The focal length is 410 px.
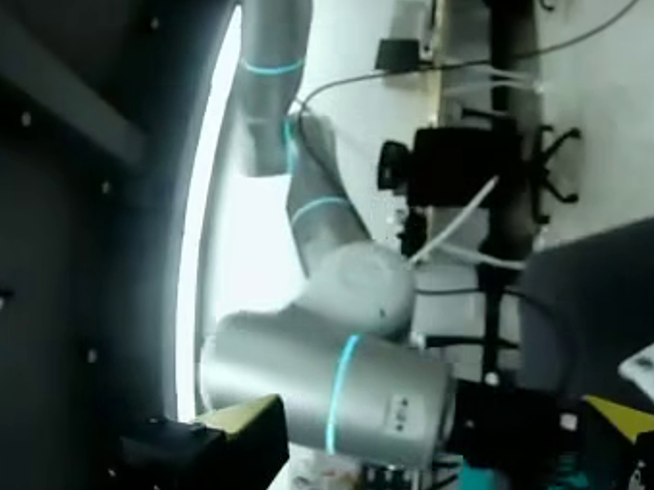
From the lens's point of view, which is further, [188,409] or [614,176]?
[188,409]

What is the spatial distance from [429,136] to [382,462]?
188.2cm

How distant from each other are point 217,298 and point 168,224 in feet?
2.440

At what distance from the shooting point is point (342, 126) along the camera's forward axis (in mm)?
3357

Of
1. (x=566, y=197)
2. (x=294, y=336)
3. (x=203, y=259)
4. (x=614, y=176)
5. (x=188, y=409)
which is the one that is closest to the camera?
(x=294, y=336)

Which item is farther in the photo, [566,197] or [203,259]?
[203,259]

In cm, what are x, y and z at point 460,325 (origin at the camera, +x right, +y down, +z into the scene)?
(105.2, 65.0, 310.0)

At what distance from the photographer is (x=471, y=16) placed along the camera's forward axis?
3441mm

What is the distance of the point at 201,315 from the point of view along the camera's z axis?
3.345 m

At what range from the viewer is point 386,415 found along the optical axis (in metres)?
0.255

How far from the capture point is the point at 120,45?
2.707 metres

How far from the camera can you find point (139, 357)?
3187mm

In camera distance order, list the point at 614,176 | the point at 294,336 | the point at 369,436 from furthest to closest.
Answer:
the point at 614,176 → the point at 294,336 → the point at 369,436

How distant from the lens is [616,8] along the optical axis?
1.423 metres

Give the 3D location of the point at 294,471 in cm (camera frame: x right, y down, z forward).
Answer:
(-38.3, 190.6, 311.2)

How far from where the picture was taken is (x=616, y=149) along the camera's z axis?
4.980 feet

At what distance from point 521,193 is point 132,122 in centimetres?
296.1

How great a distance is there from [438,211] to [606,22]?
5.167 feet

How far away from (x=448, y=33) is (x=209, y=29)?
2.289m

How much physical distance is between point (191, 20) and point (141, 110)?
1.025 m

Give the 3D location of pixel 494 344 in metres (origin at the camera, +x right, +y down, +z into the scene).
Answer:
(1.292, 0.793, 2.935)

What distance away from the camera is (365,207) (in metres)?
3.246

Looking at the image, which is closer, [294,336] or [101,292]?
[294,336]
